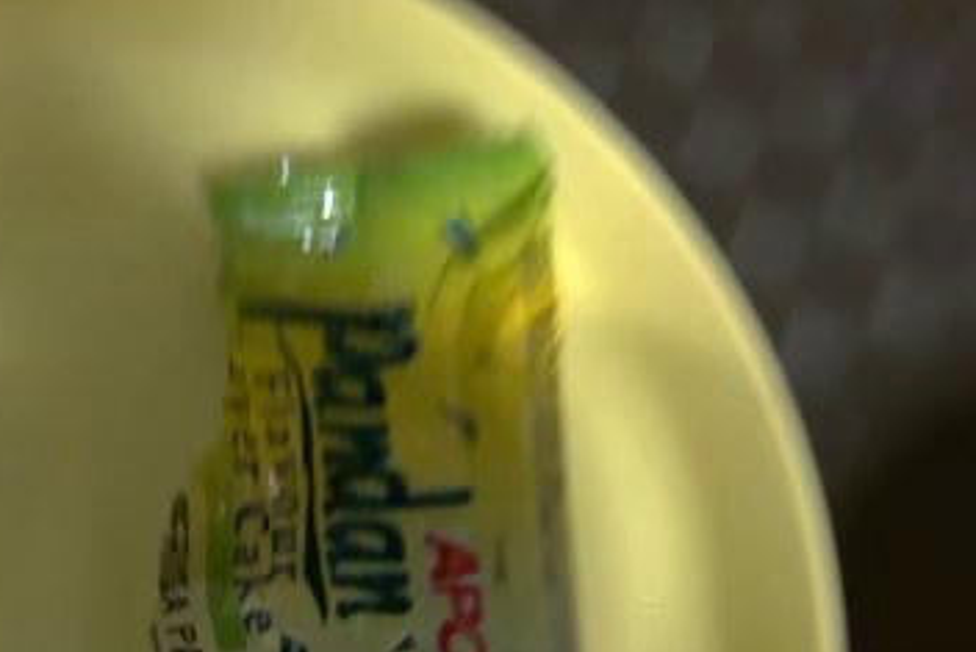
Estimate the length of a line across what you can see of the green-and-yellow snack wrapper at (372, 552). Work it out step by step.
True size ~ 4.8 cm
Edges: (162, 566), (563, 540)
Apparent size = sqrt((563 - 162)**2 + (566 - 540)**2) = 402 px
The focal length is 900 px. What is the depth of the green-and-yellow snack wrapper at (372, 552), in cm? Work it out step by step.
Distance from the camera = focal length * true size / apparent size = 900 * 4.8 / 402 = 10.7 cm
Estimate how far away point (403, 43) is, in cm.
11.1
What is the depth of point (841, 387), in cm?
13.8
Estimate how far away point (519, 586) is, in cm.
10.8
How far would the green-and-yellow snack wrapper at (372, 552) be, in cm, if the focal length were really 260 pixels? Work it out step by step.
Distance from the camera = focal length * true size / apparent size = 260 * 4.8 / 402 = 3.1 cm
